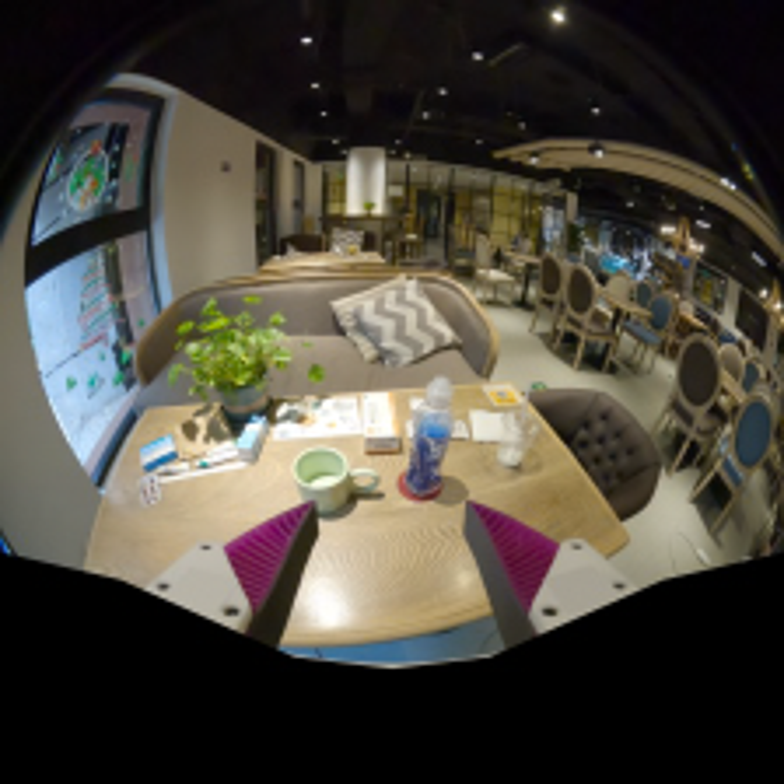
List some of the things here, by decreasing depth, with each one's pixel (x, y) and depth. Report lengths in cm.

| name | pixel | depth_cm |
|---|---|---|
| green potted plant | [575, 232] | 495.2 |
| zigzag patterned pillow | [341, 236] | 361.0 |
| brown sofa | [306, 243] | 360.5 |
| brown sofa | [302, 299] | 158.2 |
| zigzag patterned pillow | [404, 327] | 145.8 |
| dark tufted armchair | [610, 446] | 87.5 |
| green potted plant | [229, 355] | 60.8 |
| blue and white box | [250, 442] | 60.6 |
| light green mug | [323, 477] | 58.5 |
| blue and white box | [159, 453] | 55.7 |
| blue plastic bottle | [432, 421] | 45.9 |

